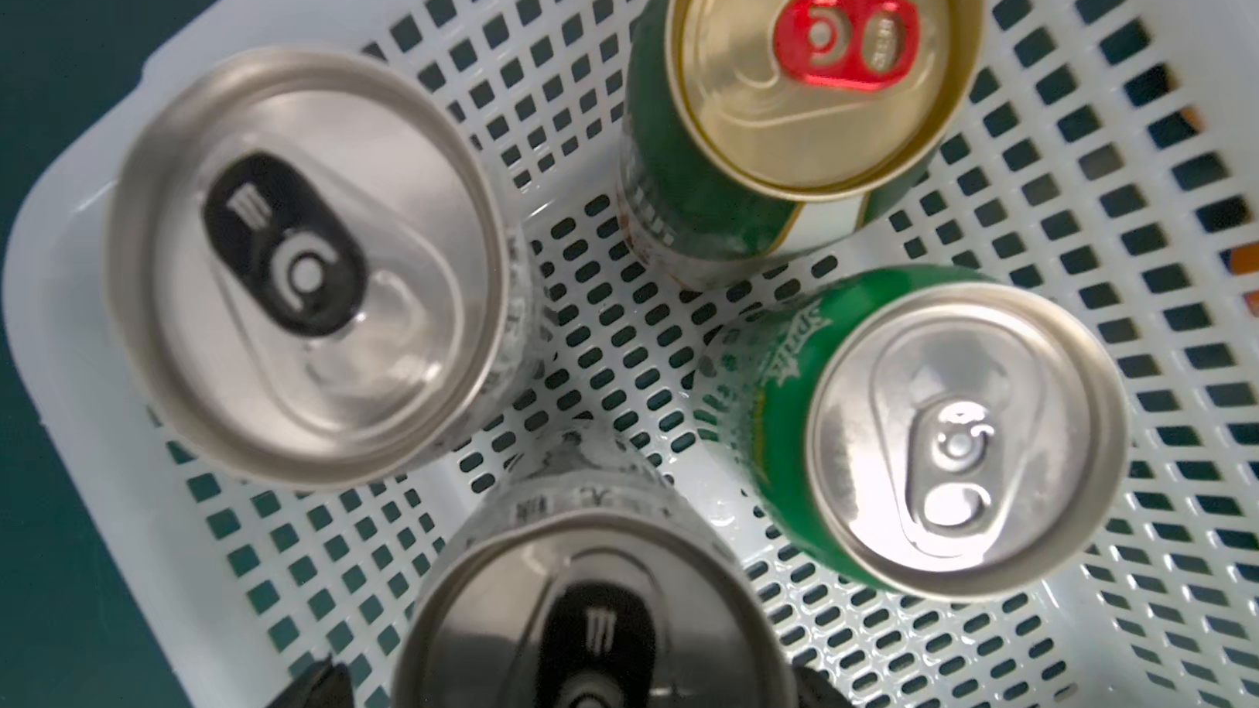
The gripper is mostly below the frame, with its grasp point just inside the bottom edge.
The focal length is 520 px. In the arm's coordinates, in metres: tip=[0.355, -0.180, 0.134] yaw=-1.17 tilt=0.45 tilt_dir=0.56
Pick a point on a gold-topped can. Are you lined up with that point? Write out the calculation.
Gold-topped can: pixel (803, 59)
Where the gripper would land: (562, 693)
Error right in the picture: about 0.042 m
Error up in the picture: about 0.106 m
Picture right, in the arm's axes = (cos(yaw), sin(yaw)) = (cos(-1.17), sin(-1.17)) = (0.390, -0.921)
Picture up, in the arm's axes = (-sin(yaw), cos(yaw)) = (0.921, 0.390)
Move = error right * picture right + error up * picture up = 0.042 * (0.390, -0.921) + 0.106 * (0.921, 0.390) = (0.114, 0.003) m
Target = tip + move = (0.355, -0.180) + (0.114, 0.003) = (0.469, -0.177) m
Length of the move = sqrt(0.114^2 + 0.003^2) = 0.114 m
Lined up (within 0.02 m)? 0.114 >= 0.02, so no
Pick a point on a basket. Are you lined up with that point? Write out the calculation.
Basket: pixel (1103, 703)
Where the gripper would land: (562, 693)
Error right in the picture: about 0.196 m
Error up in the picture: about -0.060 m
Picture right, in the arm's axes = (cos(yaw), sin(yaw)) = (cos(-1.17), sin(-1.17)) = (0.390, -0.921)
Picture up, in the arm's axes = (-sin(yaw), cos(yaw)) = (0.921, 0.390)
Move = error right * picture right + error up * picture up = 0.196 * (0.390, -0.921) + (-0.060) * (0.921, 0.390) = (0.021, -0.204) m
Target = tip + move = (0.355, -0.180) + (0.021, -0.204) = (0.376, -0.384) m
Length of the move = sqrt(0.021^2 + (-0.204)^2) = 0.205 m
Lined up (within 0.02 m)? 0.205 >= 0.02, so no
